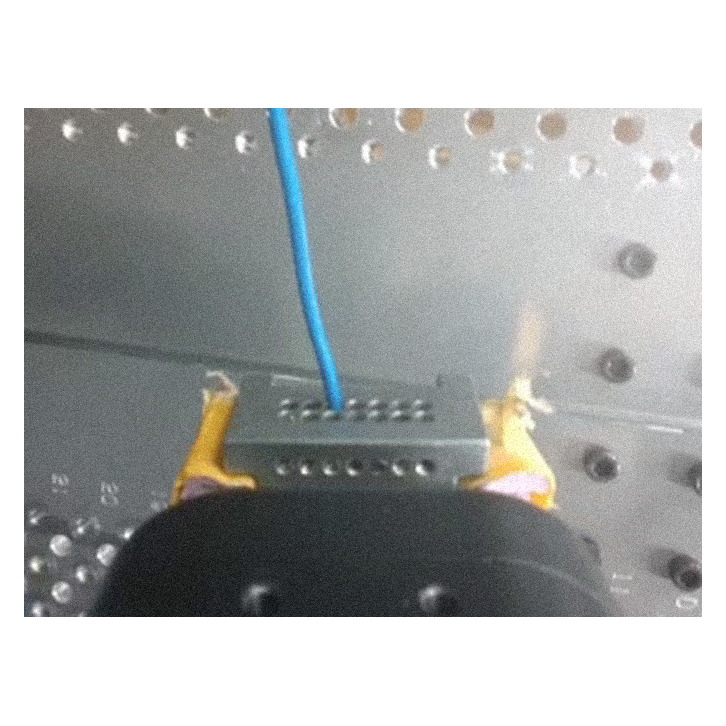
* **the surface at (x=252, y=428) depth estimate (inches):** 4.8
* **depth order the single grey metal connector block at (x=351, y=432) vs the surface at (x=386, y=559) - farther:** single grey metal connector block at (x=351, y=432)
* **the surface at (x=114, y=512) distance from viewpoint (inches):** 10.3
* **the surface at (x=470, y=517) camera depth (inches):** 3.3
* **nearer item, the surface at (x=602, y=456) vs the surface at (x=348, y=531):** surface at (x=348, y=531)
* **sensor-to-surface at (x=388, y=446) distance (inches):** 4.5
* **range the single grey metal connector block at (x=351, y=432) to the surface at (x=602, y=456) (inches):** 4.8
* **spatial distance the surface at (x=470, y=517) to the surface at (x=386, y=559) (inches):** 0.5
